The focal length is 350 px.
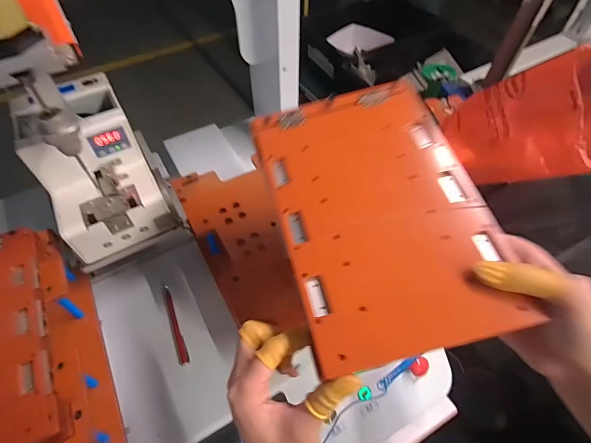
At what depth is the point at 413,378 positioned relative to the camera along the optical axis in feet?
1.775

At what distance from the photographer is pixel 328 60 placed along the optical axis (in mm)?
1308

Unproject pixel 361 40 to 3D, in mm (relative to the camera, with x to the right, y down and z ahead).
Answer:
(263, -732, 1414)

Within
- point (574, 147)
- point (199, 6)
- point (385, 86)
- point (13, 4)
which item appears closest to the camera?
point (13, 4)

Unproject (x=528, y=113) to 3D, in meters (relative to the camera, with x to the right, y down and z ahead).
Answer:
(0.340, -0.159, 0.530)

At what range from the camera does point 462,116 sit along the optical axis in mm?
640

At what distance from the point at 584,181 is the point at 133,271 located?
82.6 cm

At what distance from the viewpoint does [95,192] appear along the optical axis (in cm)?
44.4

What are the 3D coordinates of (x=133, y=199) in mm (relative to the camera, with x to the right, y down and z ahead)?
(-209, -28, 431)

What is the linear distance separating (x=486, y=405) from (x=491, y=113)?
1.983 feet

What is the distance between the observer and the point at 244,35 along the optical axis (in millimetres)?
560

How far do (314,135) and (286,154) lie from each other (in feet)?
0.123

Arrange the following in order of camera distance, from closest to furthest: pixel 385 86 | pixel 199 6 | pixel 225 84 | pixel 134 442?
pixel 385 86, pixel 134 442, pixel 199 6, pixel 225 84

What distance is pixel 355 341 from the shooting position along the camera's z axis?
0.247 metres

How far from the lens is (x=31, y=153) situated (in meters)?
0.396

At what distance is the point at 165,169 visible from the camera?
2.328 feet

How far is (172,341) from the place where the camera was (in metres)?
0.494

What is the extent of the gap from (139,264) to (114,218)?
6.60 inches

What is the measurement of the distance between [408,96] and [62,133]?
338mm

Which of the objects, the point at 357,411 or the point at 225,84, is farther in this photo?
the point at 225,84

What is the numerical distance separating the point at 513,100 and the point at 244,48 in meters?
0.433

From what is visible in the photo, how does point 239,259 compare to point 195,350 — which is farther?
point 195,350

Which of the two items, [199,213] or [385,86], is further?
[199,213]
